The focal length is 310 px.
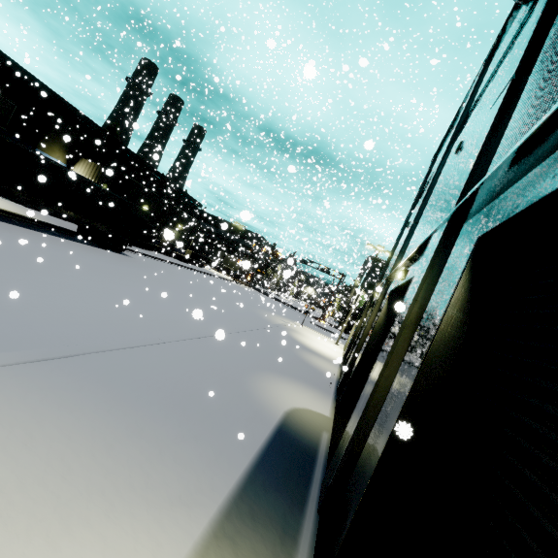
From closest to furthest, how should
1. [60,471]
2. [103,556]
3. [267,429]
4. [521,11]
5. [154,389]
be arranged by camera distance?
[103,556]
[60,471]
[154,389]
[267,429]
[521,11]

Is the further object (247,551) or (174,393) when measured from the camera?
(174,393)

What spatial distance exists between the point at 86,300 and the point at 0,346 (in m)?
4.73

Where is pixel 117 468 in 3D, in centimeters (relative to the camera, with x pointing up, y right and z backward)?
(-229, -196, -379)

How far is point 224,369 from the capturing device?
8.93m

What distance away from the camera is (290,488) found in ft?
16.6

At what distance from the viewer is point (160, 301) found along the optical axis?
1469 centimetres

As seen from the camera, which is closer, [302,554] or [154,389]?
[302,554]

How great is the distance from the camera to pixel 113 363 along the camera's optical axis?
6.20 m

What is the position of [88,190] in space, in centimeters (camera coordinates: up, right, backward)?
(479, -1030, -1626)

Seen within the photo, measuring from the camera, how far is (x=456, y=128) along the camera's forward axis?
12.7 meters

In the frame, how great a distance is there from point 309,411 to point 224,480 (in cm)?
469

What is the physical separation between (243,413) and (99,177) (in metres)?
35.3

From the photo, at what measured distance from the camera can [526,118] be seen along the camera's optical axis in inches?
156

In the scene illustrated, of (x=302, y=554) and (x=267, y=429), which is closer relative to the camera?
(x=302, y=554)

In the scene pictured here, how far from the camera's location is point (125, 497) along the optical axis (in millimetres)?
3465

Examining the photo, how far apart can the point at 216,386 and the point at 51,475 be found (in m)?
4.36

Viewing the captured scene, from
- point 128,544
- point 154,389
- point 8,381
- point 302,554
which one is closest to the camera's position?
point 128,544

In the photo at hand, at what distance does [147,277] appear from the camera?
19396 mm

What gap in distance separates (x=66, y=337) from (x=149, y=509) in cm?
501

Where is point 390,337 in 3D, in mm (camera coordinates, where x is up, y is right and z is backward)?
(-969, 1866, -5332)

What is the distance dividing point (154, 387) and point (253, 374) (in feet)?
13.5

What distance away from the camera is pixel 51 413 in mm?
4096
